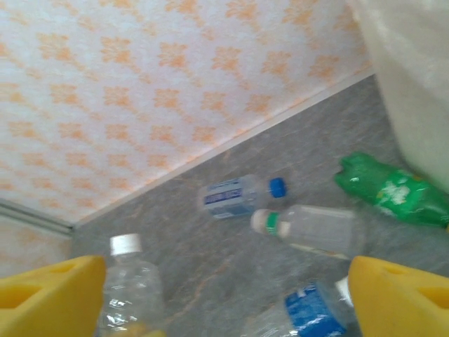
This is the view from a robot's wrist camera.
Quick check: the green bottle or the blue cap, which is closer to the claw? green bottle
